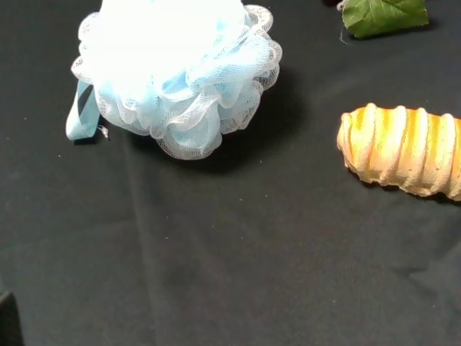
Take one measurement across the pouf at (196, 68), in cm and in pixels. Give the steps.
True size ≈ 15.5 cm
Opposite edges: (79, 47), (274, 82)
Size in the image = √((274 - 79)² + (82 - 47)²) = 198 px
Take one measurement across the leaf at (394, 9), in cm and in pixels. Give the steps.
True size ≈ 7.3 cm
Opposite edges: (342, 9), (426, 9)
Size in the image = 426 - 342 = 84 px
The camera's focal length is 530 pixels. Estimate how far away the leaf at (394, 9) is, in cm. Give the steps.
Distance from the camera = focal length × true size / size in the image = 530 × 7.3 / 84 = 46.1 cm
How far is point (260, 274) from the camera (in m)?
0.379
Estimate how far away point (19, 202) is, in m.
0.416
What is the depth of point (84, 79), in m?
0.390
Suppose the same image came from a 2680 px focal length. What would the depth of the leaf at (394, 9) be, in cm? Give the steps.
Distance from the camera = focal length × true size / size in the image = 2680 × 7.3 / 84 = 232.9 cm
